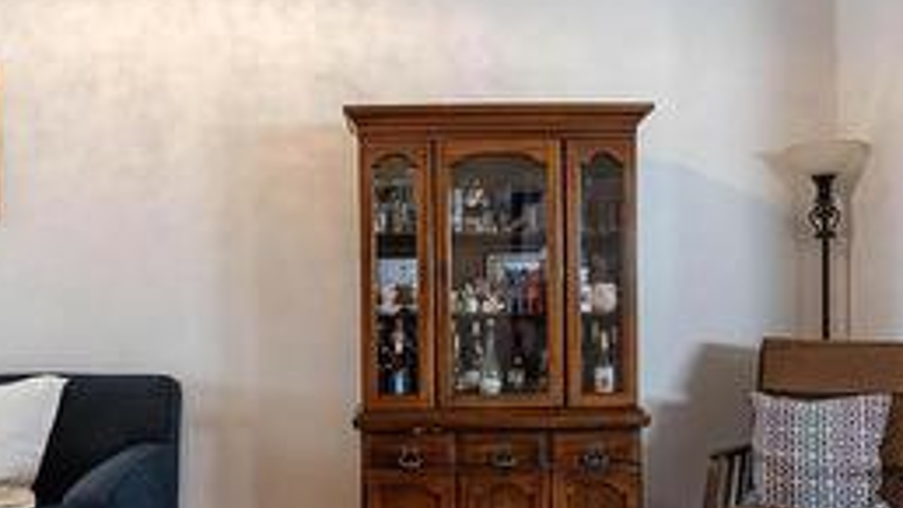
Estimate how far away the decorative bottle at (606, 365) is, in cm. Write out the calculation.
Endpoints: (606, 329), (606, 394)
Actual size ≈ 24.6 cm
Apparent size = 394 - 329 = 65 px
Focal length ≈ 800 px
Depth = focal length * actual size / apparent size = 800 * 24.6 / 65 = 302.8 cm
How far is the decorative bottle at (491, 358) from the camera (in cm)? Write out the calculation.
Endpoints: (490, 320), (491, 396)
Actual size ≈ 29.1 cm
Apparent size = sqrt((491 - 490)^2 + (396 - 320)^2) = 76 px
Depth = focal length * actual size / apparent size = 800 * 29.1 / 76 = 306.3 cm
